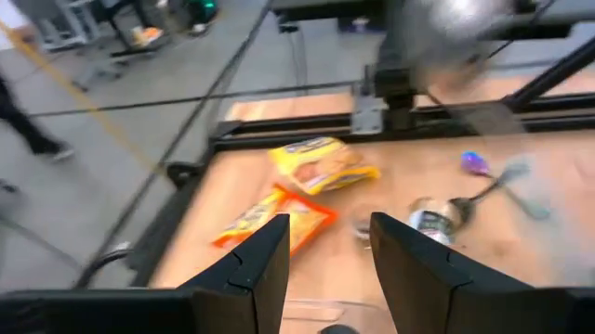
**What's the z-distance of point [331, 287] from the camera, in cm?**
37.4 cm

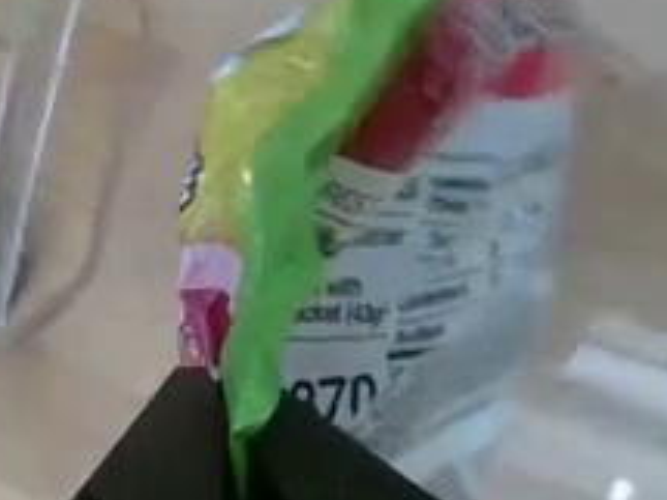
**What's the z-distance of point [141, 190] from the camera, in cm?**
27.3 cm

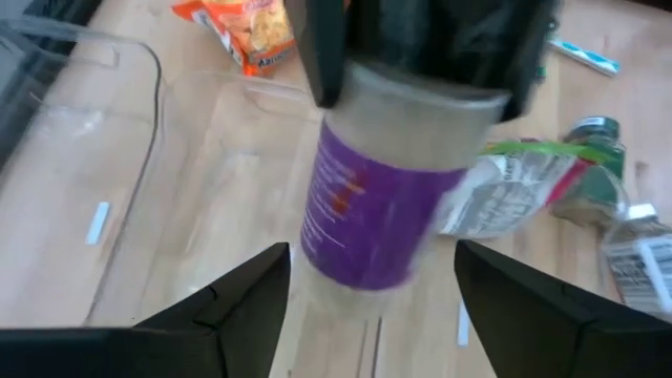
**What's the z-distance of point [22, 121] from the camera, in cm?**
31.6 cm

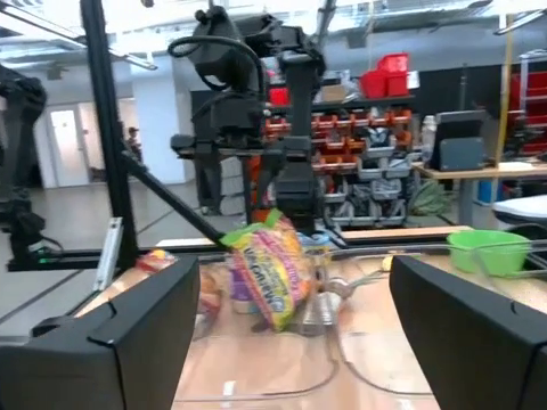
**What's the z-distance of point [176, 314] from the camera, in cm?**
8.3 cm

